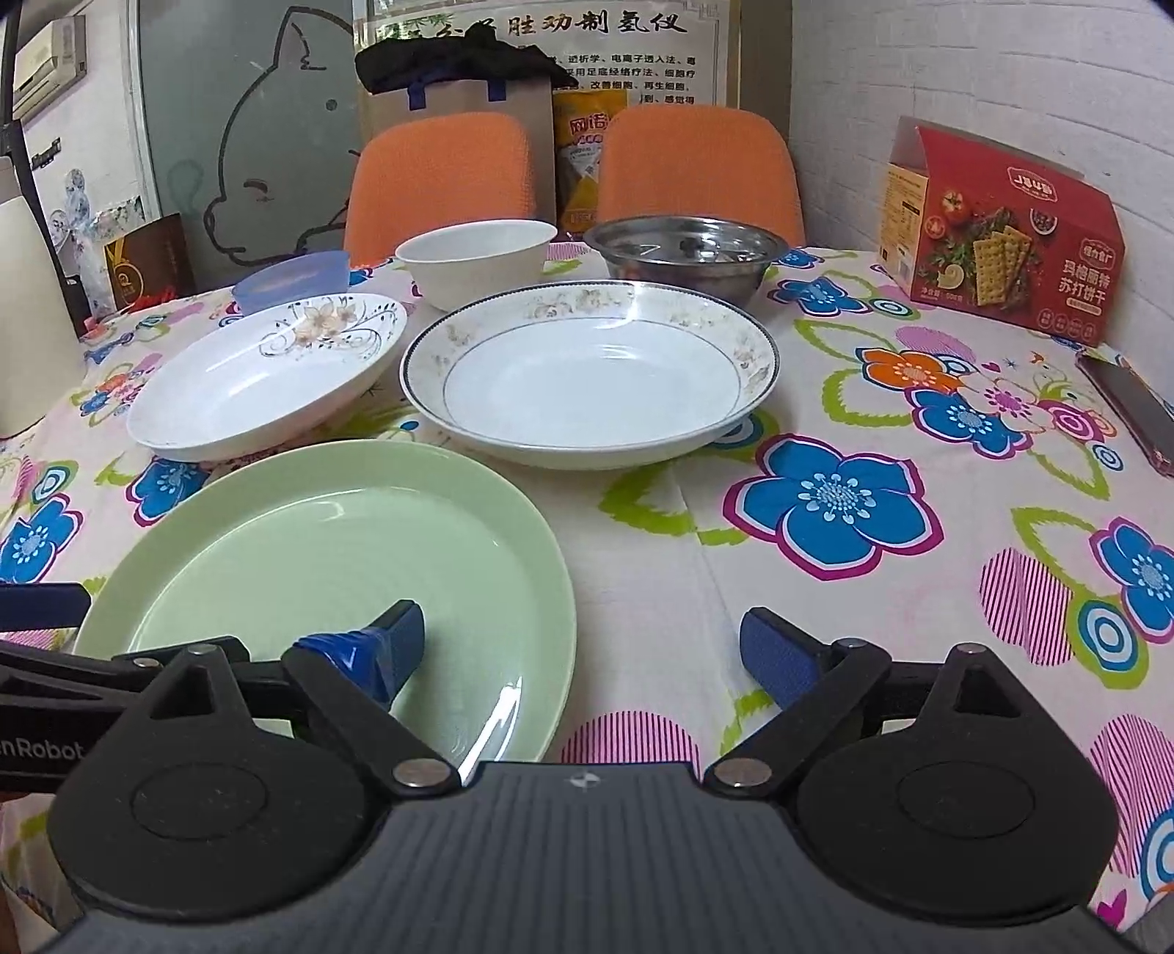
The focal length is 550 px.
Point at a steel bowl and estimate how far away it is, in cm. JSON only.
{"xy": [646, 240], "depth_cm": 39.9}
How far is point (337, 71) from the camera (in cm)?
106.6
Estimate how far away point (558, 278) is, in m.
0.418
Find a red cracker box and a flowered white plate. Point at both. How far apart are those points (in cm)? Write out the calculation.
Red cracker box: pixel (988, 230), depth ≈ 33.3 cm
Flowered white plate: pixel (577, 376), depth ≈ 29.4 cm
Offset in the image plane ≈ 37.6 cm
Depth offset = 33.3 − 29.4 = 3.9 cm
Distance = √(offset in the image plane² + depth offset²) = √(37.6² + 3.9²) = 37.8 cm
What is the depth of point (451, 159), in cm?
81.9
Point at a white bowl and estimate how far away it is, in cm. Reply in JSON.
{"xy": [467, 263], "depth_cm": 32.1}
